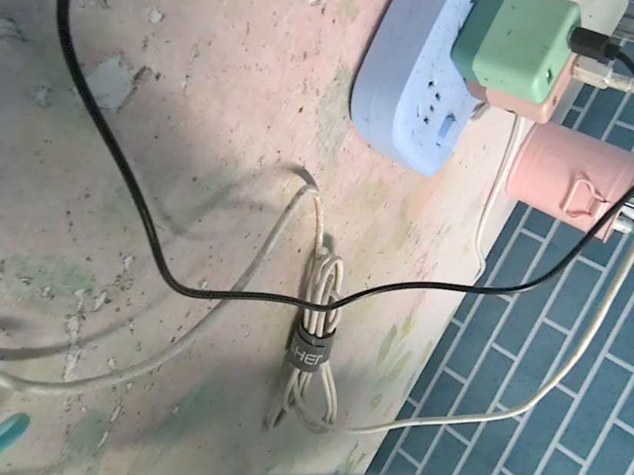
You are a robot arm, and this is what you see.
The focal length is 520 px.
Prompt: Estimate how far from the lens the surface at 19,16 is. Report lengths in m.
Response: 0.126

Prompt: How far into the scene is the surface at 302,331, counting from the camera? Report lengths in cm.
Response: 30.6

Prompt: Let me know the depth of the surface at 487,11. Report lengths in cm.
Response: 24.4

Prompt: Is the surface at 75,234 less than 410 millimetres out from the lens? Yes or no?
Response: Yes.

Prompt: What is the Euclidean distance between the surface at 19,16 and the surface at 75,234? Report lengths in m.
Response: 0.065

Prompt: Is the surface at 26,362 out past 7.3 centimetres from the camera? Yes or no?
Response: Yes.

